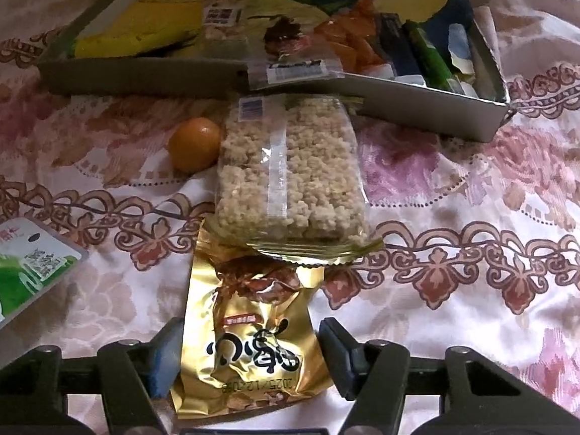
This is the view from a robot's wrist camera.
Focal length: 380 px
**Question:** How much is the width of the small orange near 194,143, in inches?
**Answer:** 1.3

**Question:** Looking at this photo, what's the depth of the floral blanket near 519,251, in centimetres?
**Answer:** 17.1

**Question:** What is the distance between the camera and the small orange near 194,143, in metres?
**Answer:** 0.207

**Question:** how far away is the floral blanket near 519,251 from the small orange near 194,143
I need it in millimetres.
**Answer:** 193

